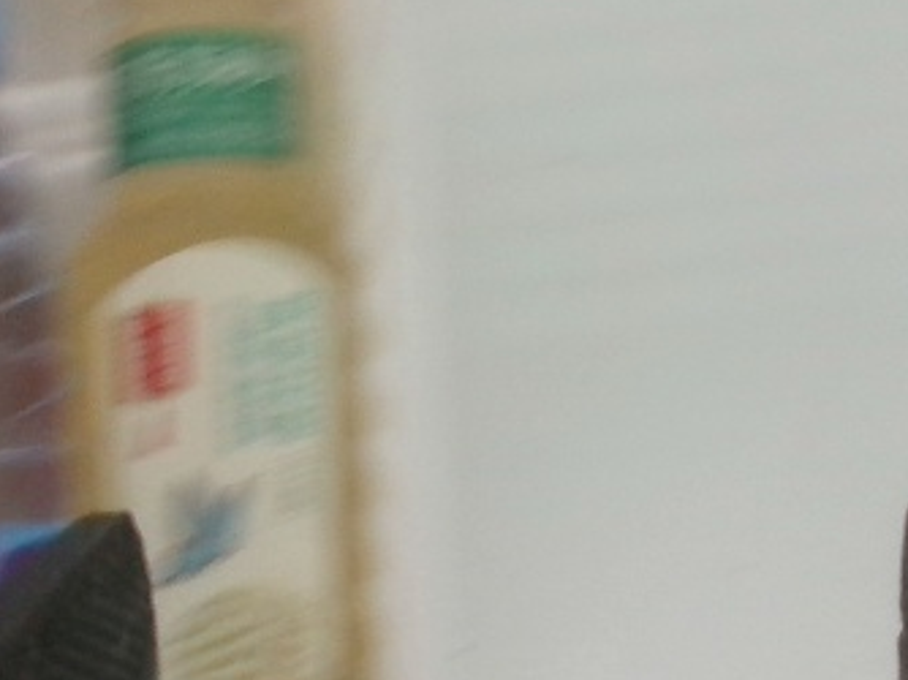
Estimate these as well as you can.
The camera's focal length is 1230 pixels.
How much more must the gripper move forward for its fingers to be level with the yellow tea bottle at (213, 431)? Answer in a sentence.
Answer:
Depth-wise, along the approach, the yellow tea bottle at (213, 431) lies in front of the fingers by 4.8 inches.
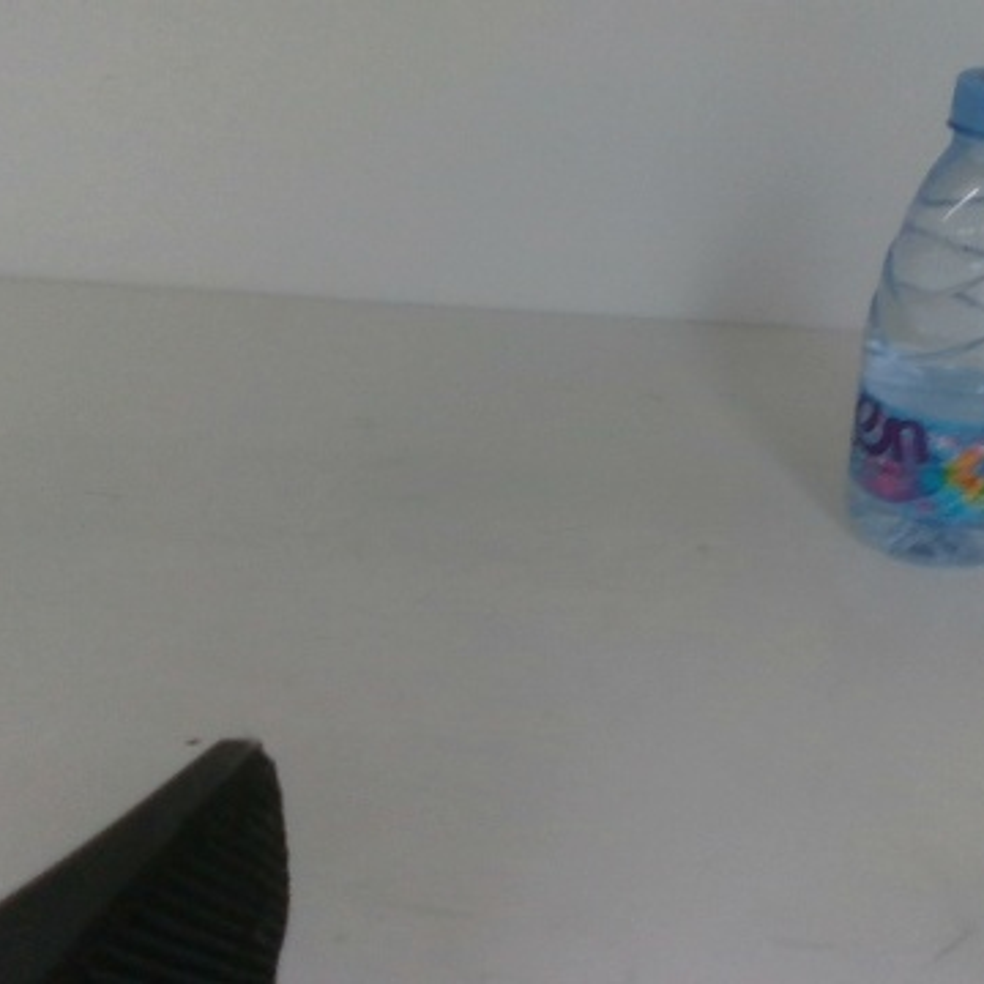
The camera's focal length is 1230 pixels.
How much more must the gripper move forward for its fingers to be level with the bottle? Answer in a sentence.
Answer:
Depth-wise, along the approach, the bottle lies in front of the fingers by 11.1 inches.
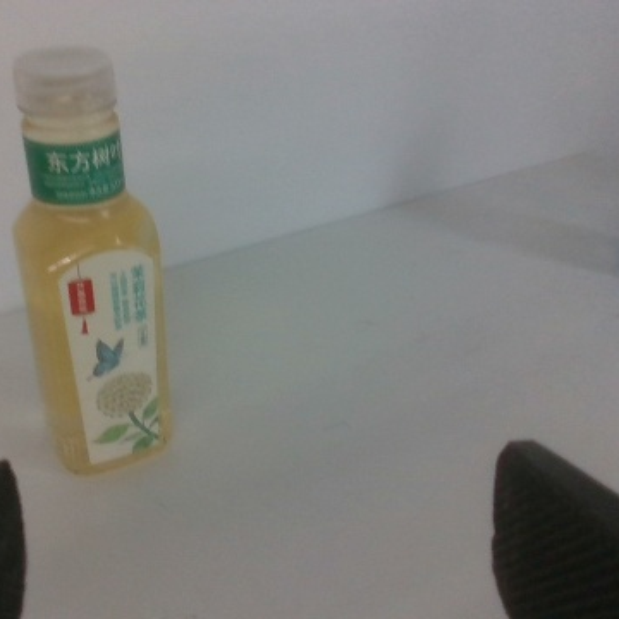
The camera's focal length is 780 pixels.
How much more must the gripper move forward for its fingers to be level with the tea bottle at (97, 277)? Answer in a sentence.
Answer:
Depth-wise, along the approach, the tea bottle at (97, 277) lies in front of the fingers by 8.7 inches.
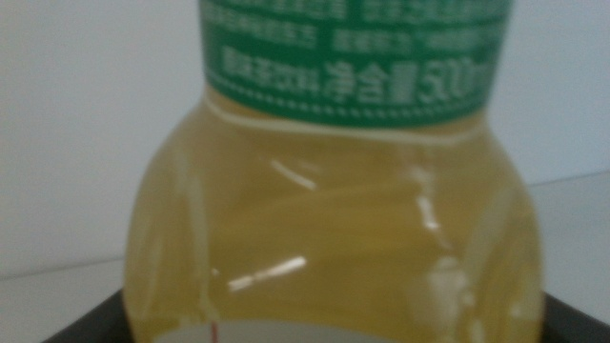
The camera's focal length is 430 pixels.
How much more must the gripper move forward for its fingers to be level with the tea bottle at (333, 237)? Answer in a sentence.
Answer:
Depth-wise, along the approach, the tea bottle at (333, 237) lies in front of the fingers by 5.4 inches.
